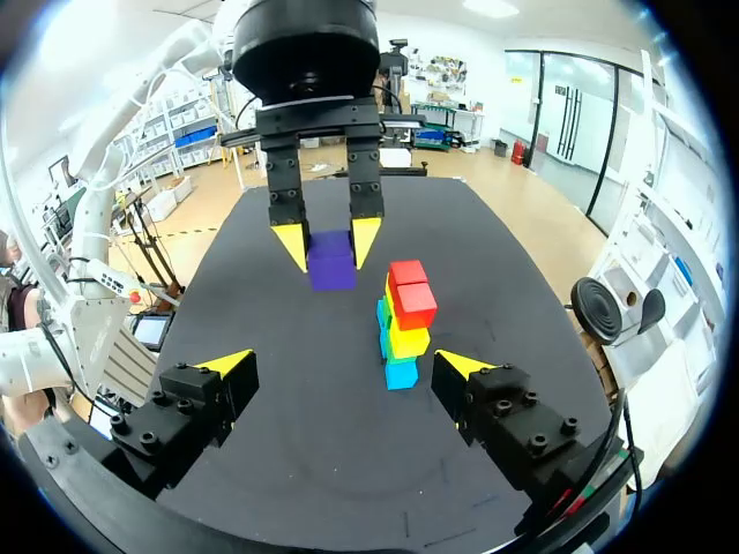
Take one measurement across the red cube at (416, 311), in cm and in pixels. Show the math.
Real size: about 3.9 cm
Endpoints: (411, 284), (419, 327)
Apparent size = sqrt((419 - 411)^2 + (327 - 284)^2) = 44 px
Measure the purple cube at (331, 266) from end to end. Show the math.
Real size: about 4.1 cm
Endpoints: (329, 232), (333, 290)
Apparent size = sqrt((333 - 329)^2 + (290 - 232)^2) = 58 px
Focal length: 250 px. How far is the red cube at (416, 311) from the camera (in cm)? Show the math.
Depth = focal length * real size / apparent size = 250 * 3.9 / 44 = 22.2 cm
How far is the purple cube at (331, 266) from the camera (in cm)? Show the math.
Depth = focal length * real size / apparent size = 250 * 4.1 / 58 = 17.7 cm
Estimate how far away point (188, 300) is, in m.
0.35
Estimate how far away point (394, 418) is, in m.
0.23
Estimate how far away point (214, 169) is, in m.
3.35
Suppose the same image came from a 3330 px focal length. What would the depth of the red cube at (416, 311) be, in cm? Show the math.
Depth = focal length * real size / apparent size = 3330 * 3.9 / 44 = 295.2 cm
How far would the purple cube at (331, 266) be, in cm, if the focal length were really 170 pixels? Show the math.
Depth = focal length * real size / apparent size = 170 * 4.1 / 58 = 12.0 cm
